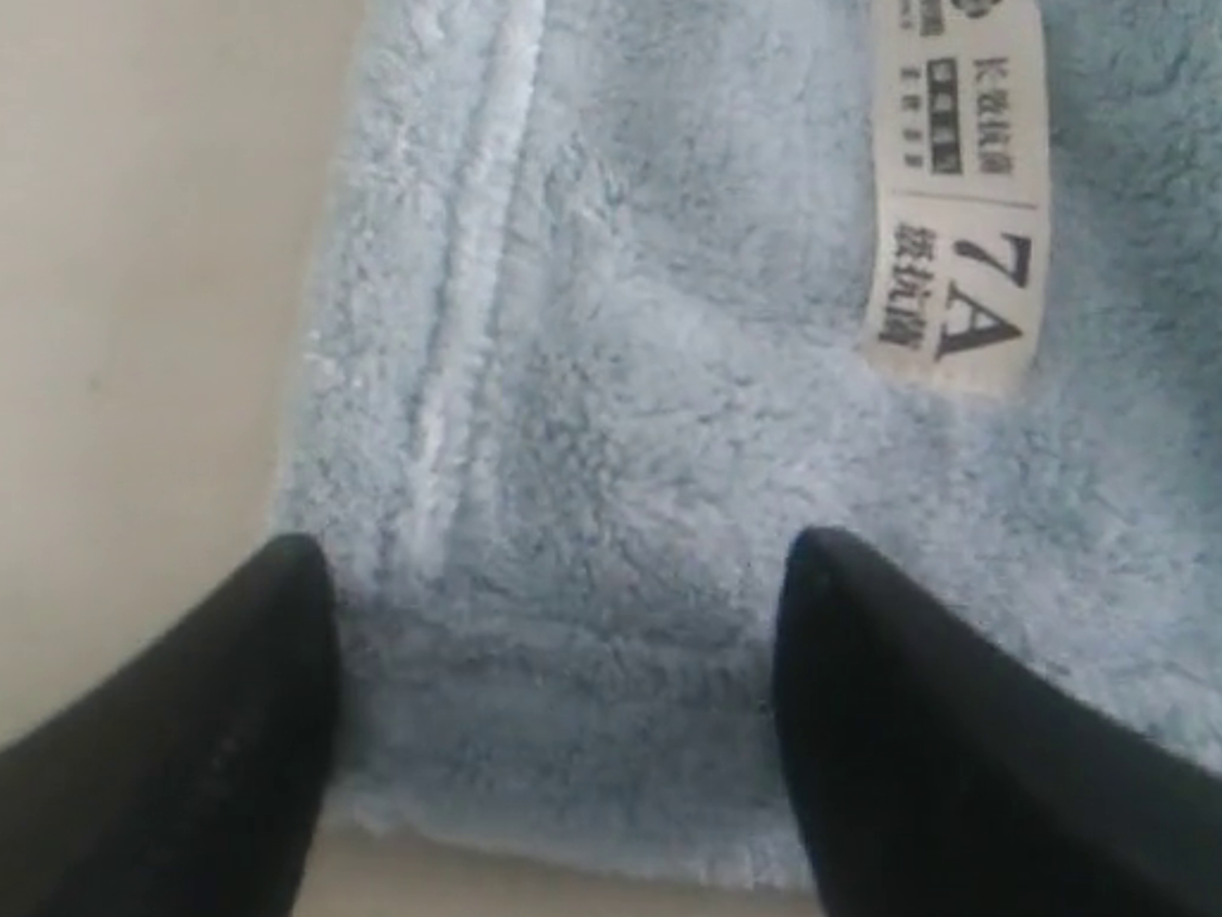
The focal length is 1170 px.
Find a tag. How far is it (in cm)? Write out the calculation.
Pixel: (954, 177)
Edge pixels: (875, 169), (1048, 174)
Size in pixels = sqrt((1048 - 875)^2 + (174 - 169)^2) = 173 px
Actual size ≈ 2.1 cm
Distance = focal length * actual size / size in pixels = 1170 * 2.1 / 173 = 14.2 cm
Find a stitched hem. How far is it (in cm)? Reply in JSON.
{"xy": [489, 201], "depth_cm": 13.8}
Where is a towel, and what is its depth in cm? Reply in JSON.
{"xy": [701, 439], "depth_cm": 13.0}
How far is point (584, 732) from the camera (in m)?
0.122
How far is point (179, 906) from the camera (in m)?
0.072
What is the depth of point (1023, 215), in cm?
14.1
